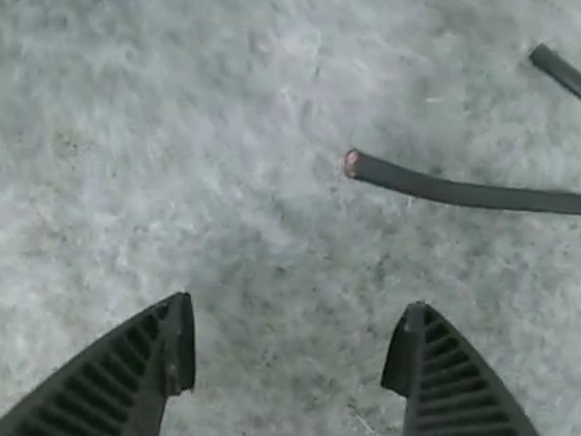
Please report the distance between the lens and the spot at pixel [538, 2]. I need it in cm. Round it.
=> 17 centimetres
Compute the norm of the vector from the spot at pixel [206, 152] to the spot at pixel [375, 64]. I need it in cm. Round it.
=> 5 centimetres
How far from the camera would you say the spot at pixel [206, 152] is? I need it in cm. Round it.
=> 15 centimetres
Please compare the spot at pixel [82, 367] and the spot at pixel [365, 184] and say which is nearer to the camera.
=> the spot at pixel [82, 367]
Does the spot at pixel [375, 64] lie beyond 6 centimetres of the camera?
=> yes
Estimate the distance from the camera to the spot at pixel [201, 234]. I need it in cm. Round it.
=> 14 centimetres
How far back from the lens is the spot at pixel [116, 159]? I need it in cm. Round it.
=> 14 centimetres
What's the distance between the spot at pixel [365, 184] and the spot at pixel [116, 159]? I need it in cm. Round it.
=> 6 centimetres
